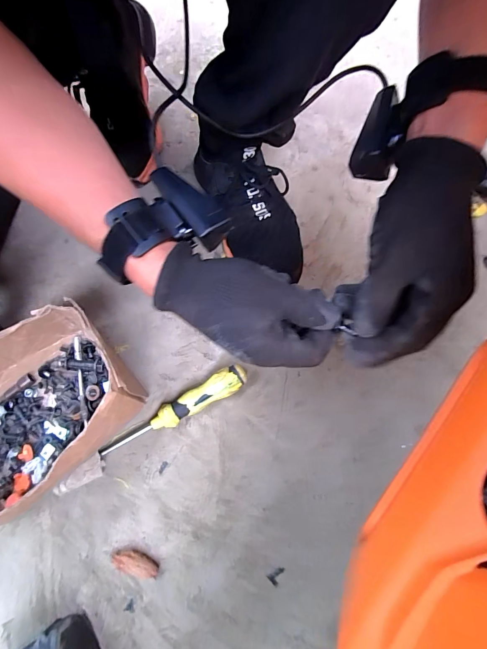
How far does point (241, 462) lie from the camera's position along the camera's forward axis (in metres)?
0.377

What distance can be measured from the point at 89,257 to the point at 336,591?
19.58 inches

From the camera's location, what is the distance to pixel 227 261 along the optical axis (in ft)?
0.741

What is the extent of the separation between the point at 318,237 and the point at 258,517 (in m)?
0.373

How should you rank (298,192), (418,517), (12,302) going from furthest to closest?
(298,192) → (12,302) → (418,517)

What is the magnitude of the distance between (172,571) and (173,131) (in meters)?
0.624

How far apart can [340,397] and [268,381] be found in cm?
9.1

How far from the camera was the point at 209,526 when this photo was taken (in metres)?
0.353

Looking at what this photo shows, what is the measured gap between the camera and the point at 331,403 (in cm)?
40.2

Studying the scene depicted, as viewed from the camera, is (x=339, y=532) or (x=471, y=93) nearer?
(x=471, y=93)

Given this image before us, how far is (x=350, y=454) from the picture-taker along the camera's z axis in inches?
14.87

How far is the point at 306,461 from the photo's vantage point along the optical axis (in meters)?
0.379

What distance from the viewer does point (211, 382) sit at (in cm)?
37.9

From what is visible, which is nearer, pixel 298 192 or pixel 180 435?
pixel 180 435

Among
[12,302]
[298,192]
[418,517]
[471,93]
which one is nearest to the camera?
[418,517]

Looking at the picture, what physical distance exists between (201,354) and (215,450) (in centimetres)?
11.7

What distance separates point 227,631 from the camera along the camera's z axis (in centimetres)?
32.3

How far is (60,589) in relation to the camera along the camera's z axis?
13.14 inches

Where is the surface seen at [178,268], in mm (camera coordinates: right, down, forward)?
(-44, -38, 218)

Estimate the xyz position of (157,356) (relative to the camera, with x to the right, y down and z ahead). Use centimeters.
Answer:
(-11.0, 4.2, 41.9)

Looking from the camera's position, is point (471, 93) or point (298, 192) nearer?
point (471, 93)

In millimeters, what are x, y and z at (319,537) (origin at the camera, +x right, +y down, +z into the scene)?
(82, 230, 351)

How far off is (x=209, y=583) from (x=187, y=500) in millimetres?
81
